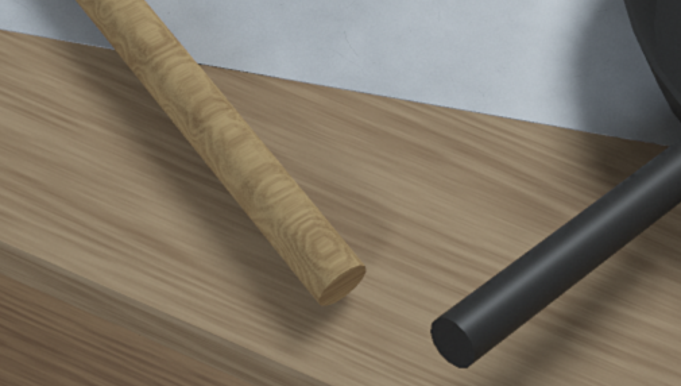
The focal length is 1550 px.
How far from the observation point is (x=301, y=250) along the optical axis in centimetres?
64.2

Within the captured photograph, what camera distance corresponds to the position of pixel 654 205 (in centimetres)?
63.4

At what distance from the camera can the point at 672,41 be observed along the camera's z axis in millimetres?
742

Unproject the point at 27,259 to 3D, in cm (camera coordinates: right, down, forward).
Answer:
(-13.3, 2.8, 65.8)

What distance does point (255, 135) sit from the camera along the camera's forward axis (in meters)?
0.673

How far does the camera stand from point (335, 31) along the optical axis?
0.733 metres

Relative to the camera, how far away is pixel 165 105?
2.244ft

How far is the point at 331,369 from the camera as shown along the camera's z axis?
0.640 meters

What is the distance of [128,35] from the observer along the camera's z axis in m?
0.693

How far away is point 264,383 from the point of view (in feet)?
2.157

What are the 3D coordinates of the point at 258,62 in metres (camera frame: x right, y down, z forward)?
(-0.038, -0.060, 0.720)

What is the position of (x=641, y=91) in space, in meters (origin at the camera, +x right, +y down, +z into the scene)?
(0.141, -0.048, 0.729)
